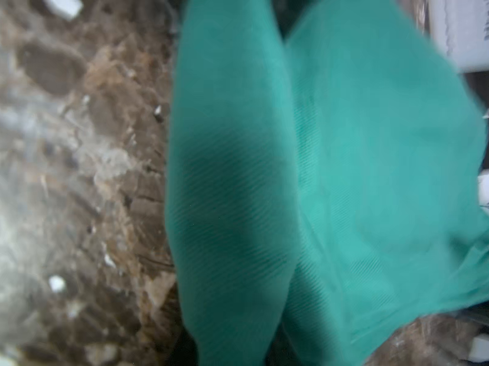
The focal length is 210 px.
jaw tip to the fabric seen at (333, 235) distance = 6 centimeters
